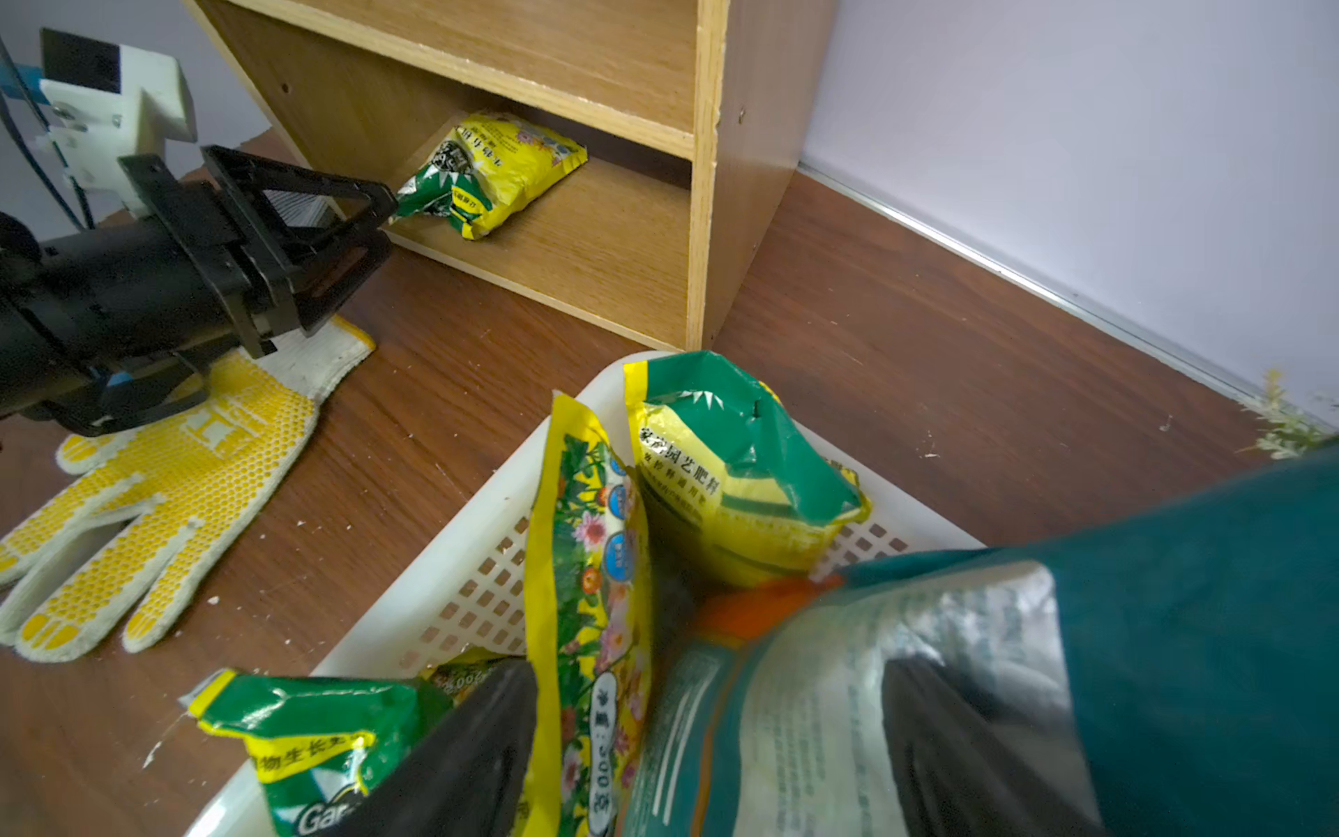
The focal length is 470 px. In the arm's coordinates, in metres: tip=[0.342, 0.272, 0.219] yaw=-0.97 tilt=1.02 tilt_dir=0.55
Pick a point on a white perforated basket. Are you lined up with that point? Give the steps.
White perforated basket: at (453, 602)
Where the gripper would land if lowered straight down: (664, 706)
Offset right in the image ≈ -0.091 m
Offset up in the image ≈ 0.036 m
Image right, in the arm's axes = (cos(yaw), sin(yaw)) = (cos(-0.97), sin(-0.97)) = (0.565, -0.825)
Image up, in the arm's axes = (-sin(yaw), cos(yaw)) = (0.825, 0.565)
Move = offset right × image right + offset up × image up = -0.091 × (0.565, -0.825) + 0.036 × (0.825, 0.565) = (-0.022, 0.095) m
Target = tip + move = (0.342, 0.272) + (-0.022, 0.095) = (0.320, 0.367) m
Distance to move = √((-0.022)² + 0.095²) = 0.098 m
Lined up (within 0.02 m)? 0.098 ≥ 0.02, so no
